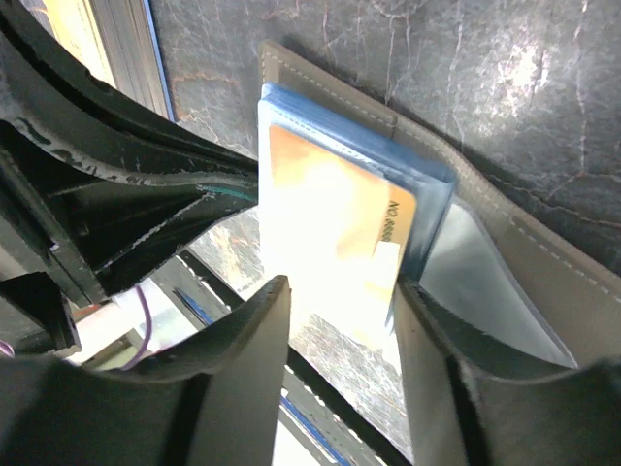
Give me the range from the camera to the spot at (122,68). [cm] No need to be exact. Approximately 21cm
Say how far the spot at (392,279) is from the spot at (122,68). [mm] Approximately 163mm
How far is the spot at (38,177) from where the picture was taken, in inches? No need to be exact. Approximately 4in
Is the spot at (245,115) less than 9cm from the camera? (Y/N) N
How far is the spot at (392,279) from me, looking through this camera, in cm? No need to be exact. Approximately 14cm
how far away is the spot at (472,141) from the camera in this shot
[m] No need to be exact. Approximately 0.11m
